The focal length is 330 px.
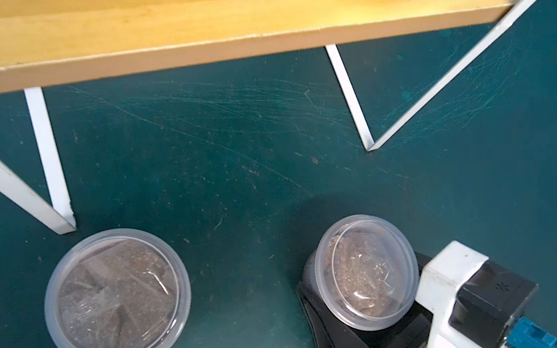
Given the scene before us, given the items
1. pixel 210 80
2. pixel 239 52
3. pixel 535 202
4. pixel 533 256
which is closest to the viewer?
pixel 239 52

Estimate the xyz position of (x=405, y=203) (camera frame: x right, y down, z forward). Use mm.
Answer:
(126, 30, 330)

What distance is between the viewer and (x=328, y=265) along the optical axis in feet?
0.736

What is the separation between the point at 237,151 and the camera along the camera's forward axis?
301mm

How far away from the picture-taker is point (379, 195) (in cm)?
32.5

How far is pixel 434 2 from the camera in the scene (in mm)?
190

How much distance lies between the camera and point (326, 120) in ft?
1.114

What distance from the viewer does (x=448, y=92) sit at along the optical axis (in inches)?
15.68

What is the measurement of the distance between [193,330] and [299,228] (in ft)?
0.386

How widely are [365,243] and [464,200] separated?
0.567 feet

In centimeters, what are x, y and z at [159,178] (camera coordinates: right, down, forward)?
(-9.8, 0.6, 27.4)

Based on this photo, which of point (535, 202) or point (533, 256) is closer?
point (533, 256)

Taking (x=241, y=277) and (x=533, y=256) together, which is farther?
(x=533, y=256)

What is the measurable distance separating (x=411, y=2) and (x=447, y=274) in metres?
0.135

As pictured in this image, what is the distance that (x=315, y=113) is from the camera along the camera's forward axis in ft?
1.113

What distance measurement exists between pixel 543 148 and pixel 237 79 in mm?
372

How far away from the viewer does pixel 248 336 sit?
0.807 feet

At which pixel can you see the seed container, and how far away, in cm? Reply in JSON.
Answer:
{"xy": [366, 284], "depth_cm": 22.7}
